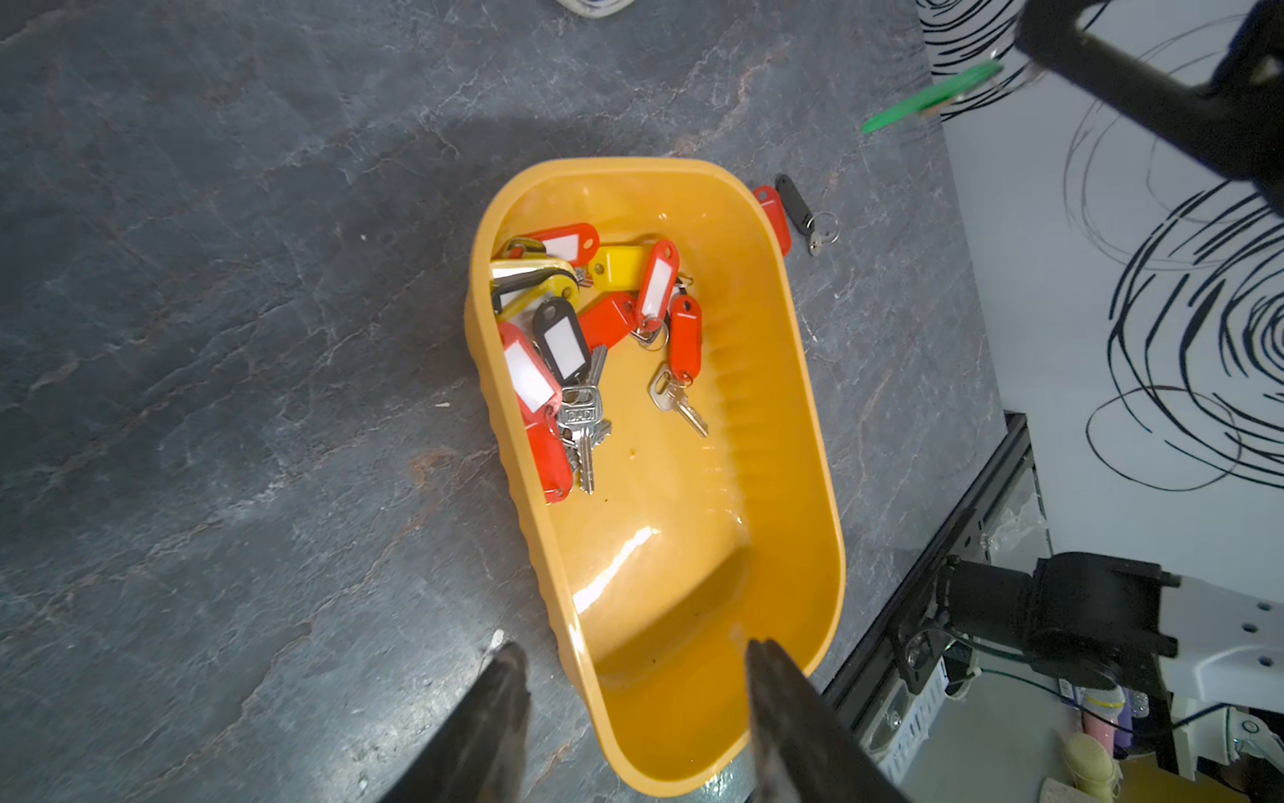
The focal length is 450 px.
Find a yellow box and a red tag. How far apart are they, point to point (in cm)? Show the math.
Yellow box: at (693, 561), depth ≈ 27.3 cm
Red tag: at (684, 316), depth ≈ 26.9 cm
Gap in the image plane ≈ 13.9 cm
Depth gap = 27.3 - 26.9 = 0.4 cm
Straight-line distance = sqrt(gap in the image plane^2 + depth gap^2) = sqrt(13.9^2 + 0.4^2) = 13.9 cm
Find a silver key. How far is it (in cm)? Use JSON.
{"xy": [666, 391], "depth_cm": 26.4}
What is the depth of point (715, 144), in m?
0.306
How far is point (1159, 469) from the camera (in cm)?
52.0
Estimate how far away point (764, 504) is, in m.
0.277
